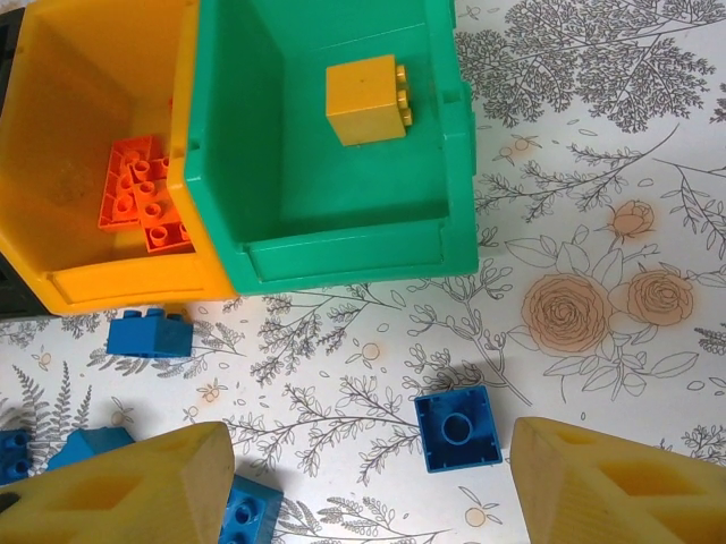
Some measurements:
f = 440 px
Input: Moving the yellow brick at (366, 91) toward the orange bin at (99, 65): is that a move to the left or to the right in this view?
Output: Left.
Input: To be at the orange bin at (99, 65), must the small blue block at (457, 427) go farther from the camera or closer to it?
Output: Farther.
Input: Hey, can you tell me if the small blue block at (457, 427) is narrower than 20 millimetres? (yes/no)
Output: No.
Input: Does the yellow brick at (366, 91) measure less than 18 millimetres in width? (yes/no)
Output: No.
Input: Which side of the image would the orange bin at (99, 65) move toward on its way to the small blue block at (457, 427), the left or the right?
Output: Right.
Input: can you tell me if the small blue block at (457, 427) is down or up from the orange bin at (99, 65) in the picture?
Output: Down.
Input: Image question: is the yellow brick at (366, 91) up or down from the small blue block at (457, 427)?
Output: Up.
